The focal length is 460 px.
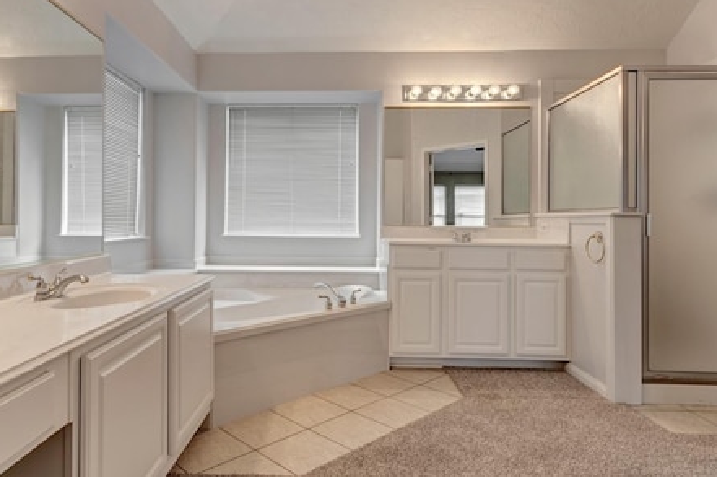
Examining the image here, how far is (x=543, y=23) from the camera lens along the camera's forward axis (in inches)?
141

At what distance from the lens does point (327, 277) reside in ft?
12.5

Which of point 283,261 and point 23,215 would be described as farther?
point 283,261

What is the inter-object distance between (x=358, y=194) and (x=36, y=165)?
279cm

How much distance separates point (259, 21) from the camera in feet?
11.2

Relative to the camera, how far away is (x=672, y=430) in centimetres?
262

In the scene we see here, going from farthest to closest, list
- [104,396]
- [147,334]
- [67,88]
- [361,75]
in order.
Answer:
[361,75] → [67,88] → [147,334] → [104,396]

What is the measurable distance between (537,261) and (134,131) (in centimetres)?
319

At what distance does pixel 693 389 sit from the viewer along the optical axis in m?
2.98

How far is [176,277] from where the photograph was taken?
206 centimetres

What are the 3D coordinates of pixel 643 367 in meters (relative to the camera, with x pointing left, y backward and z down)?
(-1.64, -2.96, 0.73)

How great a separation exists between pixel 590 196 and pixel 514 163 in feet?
2.52

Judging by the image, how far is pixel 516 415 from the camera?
2683 mm

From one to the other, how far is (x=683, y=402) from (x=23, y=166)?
3655mm

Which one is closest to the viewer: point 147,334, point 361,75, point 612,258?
point 147,334

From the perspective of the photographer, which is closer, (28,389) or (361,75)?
(28,389)

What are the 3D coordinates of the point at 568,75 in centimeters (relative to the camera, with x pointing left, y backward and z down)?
(-166, -379, -132)

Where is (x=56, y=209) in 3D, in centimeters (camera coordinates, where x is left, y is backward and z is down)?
(133, -187, -13)

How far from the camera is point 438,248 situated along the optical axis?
332cm

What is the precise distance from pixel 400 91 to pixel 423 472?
2780 millimetres

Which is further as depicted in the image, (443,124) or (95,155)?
(443,124)

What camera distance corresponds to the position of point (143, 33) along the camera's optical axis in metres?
2.58

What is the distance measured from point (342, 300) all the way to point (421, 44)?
215 cm
